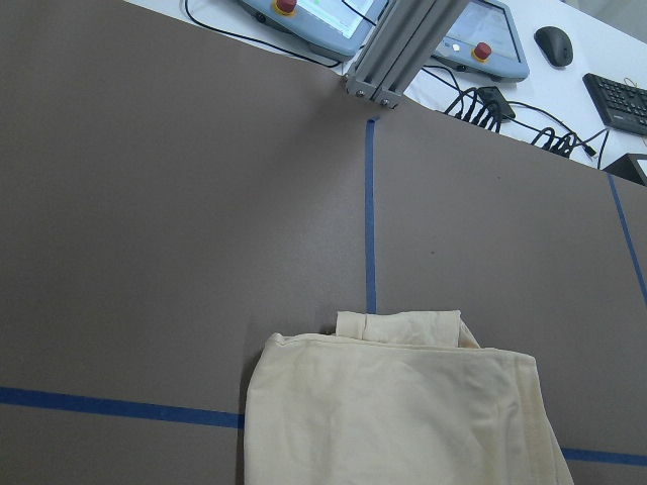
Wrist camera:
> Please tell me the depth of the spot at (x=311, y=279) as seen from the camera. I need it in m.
Around 0.421 metres.
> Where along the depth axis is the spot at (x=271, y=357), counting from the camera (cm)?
Around 36.4 centimetres.
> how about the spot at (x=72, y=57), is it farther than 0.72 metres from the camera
No.
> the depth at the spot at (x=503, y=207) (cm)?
Around 56.5 centimetres.
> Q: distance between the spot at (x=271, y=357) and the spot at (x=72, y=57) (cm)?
Around 32.9 centimetres.
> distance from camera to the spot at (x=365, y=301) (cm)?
Around 43.2 centimetres.
